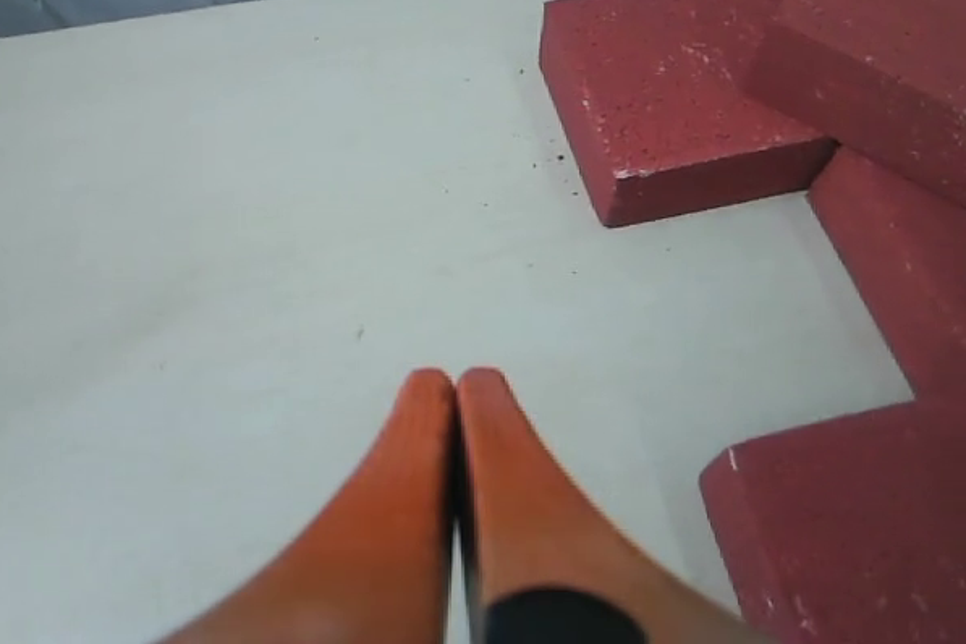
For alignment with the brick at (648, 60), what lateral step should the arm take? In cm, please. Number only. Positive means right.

+10.0

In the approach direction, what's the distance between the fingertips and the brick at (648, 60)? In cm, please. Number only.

30.5

